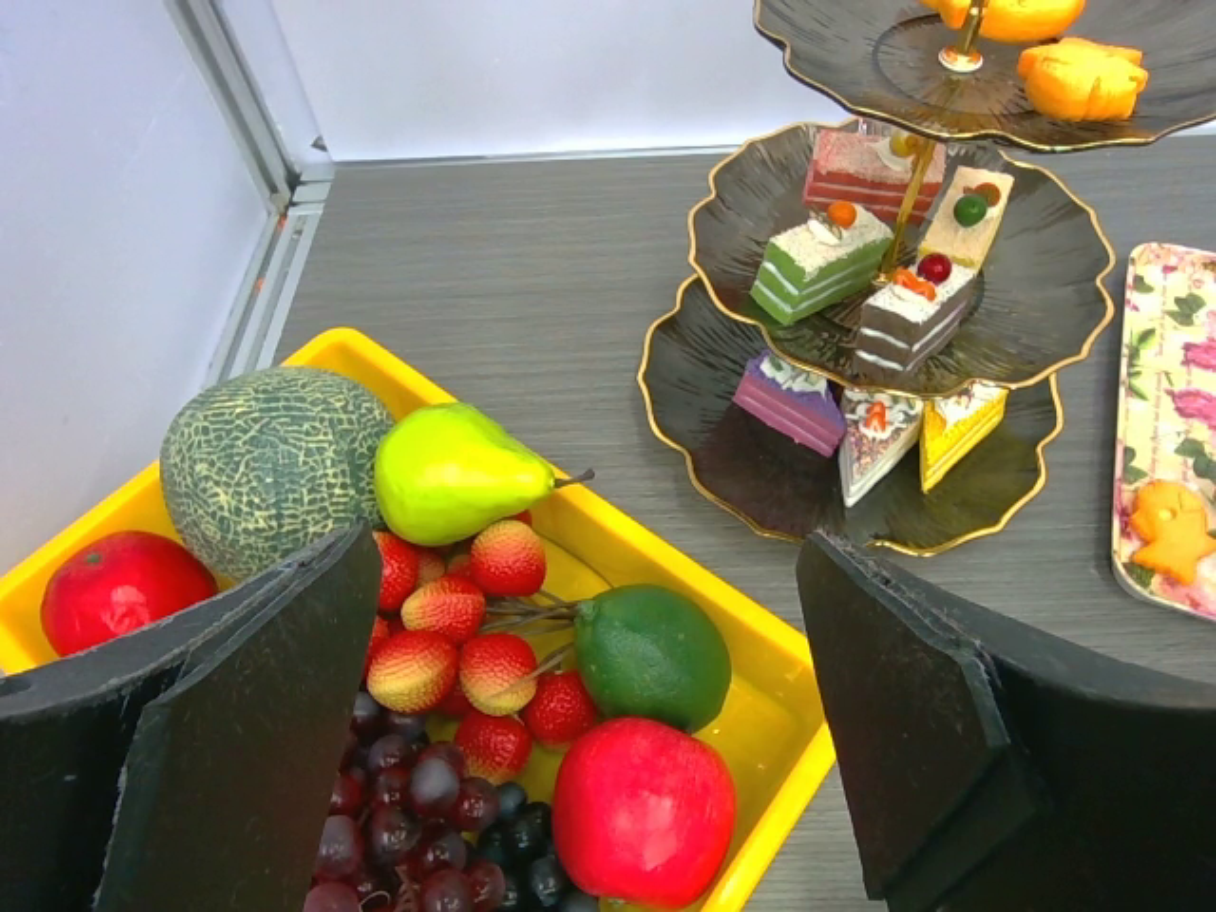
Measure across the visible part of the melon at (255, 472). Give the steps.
Real size ≈ 11.2 cm
Edges: (168, 505), (392, 421)
Apparent size = √((392 − 168)² + (505 − 421)²) = 239 px
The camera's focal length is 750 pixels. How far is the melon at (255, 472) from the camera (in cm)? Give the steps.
Distance = focal length × real size ÷ apparent size = 750 × 11.2 ÷ 239 = 35.1 cm
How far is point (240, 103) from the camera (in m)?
0.609
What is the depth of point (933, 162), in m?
0.352
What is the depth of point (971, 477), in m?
0.426
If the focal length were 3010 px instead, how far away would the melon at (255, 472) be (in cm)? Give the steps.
Distance = focal length × real size ÷ apparent size = 3010 × 11.2 ÷ 239 = 141.1 cm
